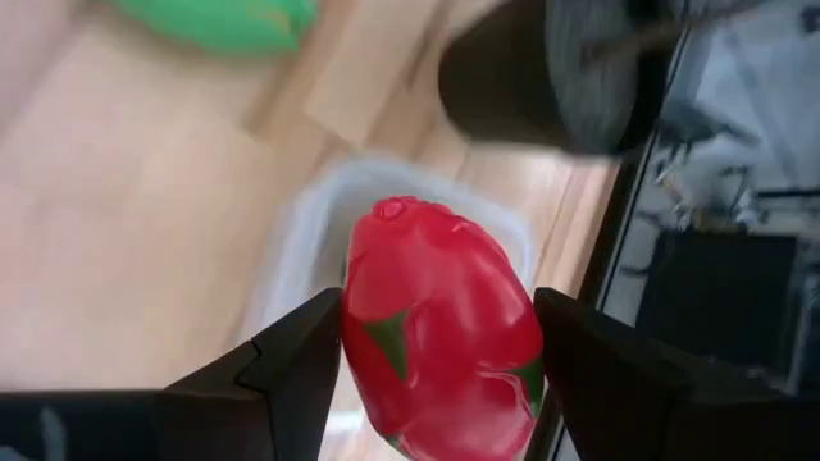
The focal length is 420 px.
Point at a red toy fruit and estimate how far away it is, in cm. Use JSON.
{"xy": [442, 331], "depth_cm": 8.2}
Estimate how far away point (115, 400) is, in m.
0.034
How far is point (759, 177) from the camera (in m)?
2.428
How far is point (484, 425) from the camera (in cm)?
8.5
